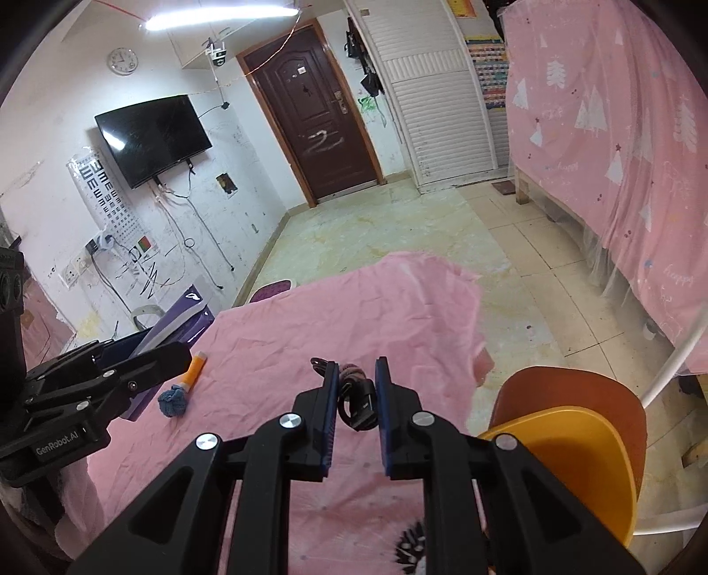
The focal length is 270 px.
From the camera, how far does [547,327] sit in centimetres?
93.3

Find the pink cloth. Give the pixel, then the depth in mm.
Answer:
(354, 310), 257 mm

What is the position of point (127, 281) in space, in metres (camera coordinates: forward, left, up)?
(0.984, 1.122, 0.097)

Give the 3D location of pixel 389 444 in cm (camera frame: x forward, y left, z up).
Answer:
(7.2, -1.0, -4.3)

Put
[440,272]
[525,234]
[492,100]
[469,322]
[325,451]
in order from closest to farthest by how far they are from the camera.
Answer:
[325,451] → [469,322] → [440,272] → [525,234] → [492,100]

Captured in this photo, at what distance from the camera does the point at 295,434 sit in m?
0.075

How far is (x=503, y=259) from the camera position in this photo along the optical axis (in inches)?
51.47

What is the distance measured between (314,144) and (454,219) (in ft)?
5.710

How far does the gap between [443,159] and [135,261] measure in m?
2.347

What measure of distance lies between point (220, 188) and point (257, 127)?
1.036m

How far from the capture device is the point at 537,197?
1388 millimetres

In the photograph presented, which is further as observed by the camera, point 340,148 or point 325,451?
point 340,148

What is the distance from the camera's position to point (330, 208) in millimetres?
2709

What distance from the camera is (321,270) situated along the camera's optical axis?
1.865 meters

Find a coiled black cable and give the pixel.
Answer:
(356, 404)

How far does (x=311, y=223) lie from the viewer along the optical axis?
2.589m

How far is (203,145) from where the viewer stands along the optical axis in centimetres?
156.2

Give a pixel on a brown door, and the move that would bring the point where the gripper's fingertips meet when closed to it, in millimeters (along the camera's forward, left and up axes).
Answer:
(317, 133), offset (2297, 403, 1799)

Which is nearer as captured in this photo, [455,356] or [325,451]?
[325,451]

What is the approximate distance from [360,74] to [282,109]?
0.884m
